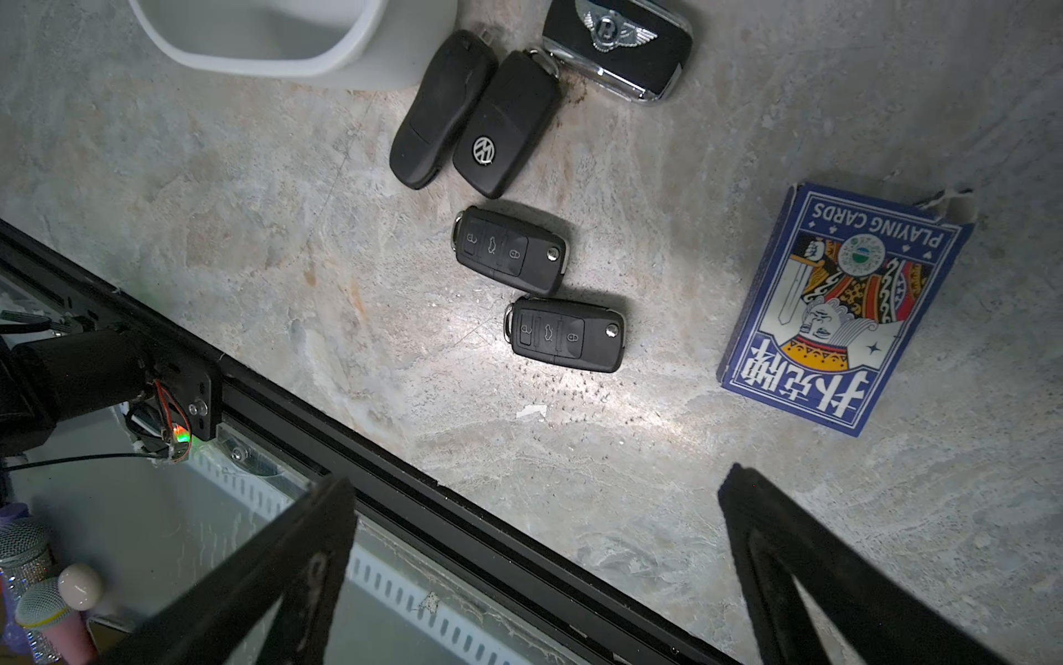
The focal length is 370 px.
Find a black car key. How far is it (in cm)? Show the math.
Location: (515, 252)
Edges: (453, 229), (564, 271)
Span in the image = sqrt((564 - 453)^2 + (271 - 229)^2) = 119 px
Actual span ≈ 6.9 cm
Depth = focal length * actual span / span in the image = 370 * 6.9 / 119 = 21.5 cm
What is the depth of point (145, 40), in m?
0.283
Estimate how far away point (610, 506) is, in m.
0.224
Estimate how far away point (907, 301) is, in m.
0.154
